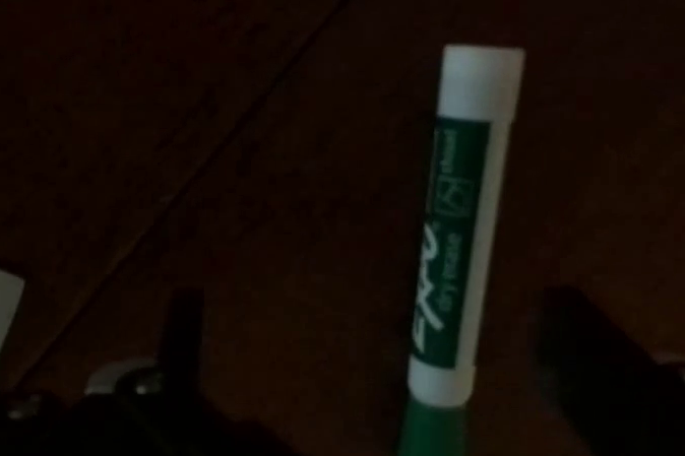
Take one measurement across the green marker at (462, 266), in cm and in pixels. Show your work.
Actual size ≈ 1.8 cm
Opposite edges: (419, 262), (488, 269)
Size in pixels = √((488 - 419)² + (269 - 262)²) = 69 px
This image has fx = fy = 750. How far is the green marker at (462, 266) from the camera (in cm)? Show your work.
Depth = focal length × actual size / size in pixels = 750 × 1.8 / 69 = 19.6 cm
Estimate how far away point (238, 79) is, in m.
0.18
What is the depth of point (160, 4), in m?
0.17
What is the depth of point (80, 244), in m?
0.18
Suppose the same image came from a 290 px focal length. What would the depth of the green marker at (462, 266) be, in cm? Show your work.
Depth = focal length × actual size / size in pixels = 290 × 1.8 / 69 = 7.6 cm
